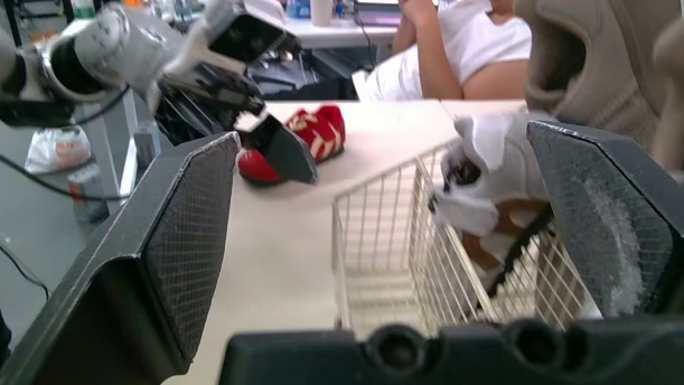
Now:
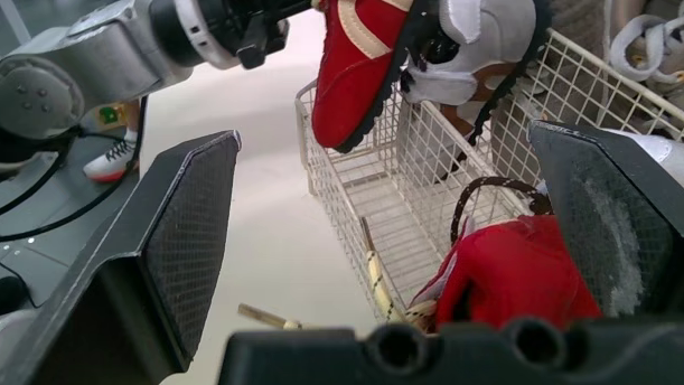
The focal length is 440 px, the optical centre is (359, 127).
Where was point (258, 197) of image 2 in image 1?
[281, 304]
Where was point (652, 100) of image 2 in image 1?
out of view
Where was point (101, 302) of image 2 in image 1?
on the gripper
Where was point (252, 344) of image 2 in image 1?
on the gripper
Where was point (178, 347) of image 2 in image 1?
on the gripper
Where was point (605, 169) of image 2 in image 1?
on the gripper
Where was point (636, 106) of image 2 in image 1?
hidden
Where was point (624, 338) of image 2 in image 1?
on the gripper
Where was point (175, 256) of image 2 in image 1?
on the gripper
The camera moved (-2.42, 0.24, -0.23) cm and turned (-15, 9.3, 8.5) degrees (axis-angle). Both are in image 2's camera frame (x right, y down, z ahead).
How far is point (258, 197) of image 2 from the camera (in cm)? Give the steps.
In image 1: (281, 304)
Lens distortion: small
Without the rotation = (281, 304) rotated by (15, -9.3, -8.5) degrees = (231, 199)
Shift in x = 231 - 258 = -27 px
Pixels from centre = 231 - 359 = -128 px
Depth = (focal length · move right - pixels from centre · move ahead) / shift = (440 · (-2.42) - (-128) · (-0.23)) / (-27) = (-1064.8 - 29.44) / (-27) = -1094.24 / (-27) = 40.5 cm
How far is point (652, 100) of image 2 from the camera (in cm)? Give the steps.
In image 1: out of view, so can't triangulate
Estimated depth ≈ 18.4 cm
